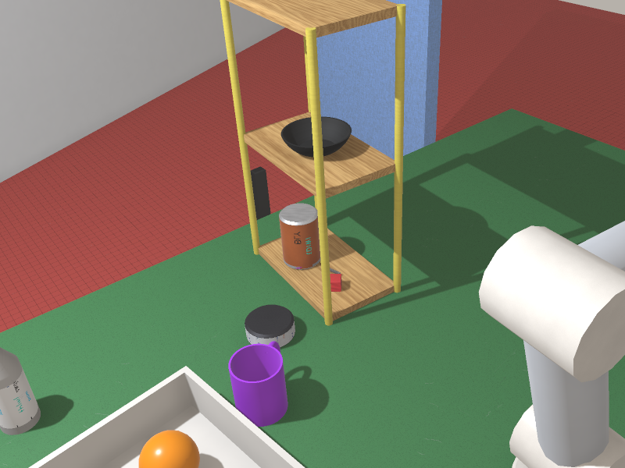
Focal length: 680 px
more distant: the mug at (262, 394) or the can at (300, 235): can
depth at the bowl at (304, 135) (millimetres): 1187
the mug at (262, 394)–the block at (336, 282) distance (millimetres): 313
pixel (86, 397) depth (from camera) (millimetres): 1085
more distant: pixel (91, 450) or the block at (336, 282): block at (336, 282)
